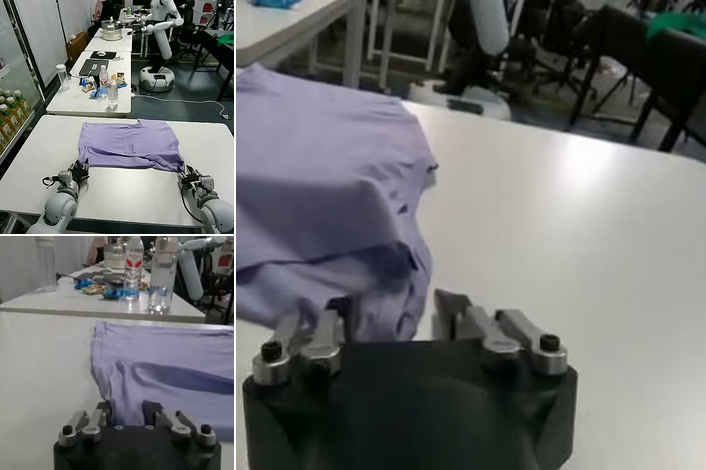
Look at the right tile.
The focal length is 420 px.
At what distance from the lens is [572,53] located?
11.343ft

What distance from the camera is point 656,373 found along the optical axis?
9.53 inches

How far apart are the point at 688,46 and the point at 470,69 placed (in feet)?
3.121

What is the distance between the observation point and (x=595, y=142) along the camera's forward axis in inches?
20.48

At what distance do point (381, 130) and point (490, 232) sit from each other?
0.170 meters

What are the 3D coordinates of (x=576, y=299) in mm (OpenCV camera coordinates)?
(64, 40, 276)

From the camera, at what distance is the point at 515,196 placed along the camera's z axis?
36.7 centimetres

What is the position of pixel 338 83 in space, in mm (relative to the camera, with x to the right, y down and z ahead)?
(-867, -991, 2685)

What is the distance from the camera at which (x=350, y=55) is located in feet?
5.205

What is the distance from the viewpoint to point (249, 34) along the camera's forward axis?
23.05 inches

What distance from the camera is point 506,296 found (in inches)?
10.27

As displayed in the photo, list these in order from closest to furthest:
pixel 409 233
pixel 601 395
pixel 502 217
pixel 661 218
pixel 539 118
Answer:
pixel 601 395 < pixel 409 233 < pixel 502 217 < pixel 661 218 < pixel 539 118

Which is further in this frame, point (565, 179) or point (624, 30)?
point (624, 30)

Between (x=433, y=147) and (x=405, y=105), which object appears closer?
(x=433, y=147)

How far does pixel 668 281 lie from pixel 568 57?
3.671m

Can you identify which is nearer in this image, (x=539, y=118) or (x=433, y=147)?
(x=433, y=147)

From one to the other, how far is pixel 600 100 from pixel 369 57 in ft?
6.272

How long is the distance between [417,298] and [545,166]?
24.1 centimetres

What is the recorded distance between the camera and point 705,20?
2.311 metres

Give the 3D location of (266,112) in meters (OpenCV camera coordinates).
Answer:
(-0.197, -0.118, 0.385)

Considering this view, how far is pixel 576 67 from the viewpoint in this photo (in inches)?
152.71

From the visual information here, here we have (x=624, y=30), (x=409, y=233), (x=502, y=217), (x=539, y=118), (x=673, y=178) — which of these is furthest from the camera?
(x=539, y=118)

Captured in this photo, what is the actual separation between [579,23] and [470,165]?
10.635ft
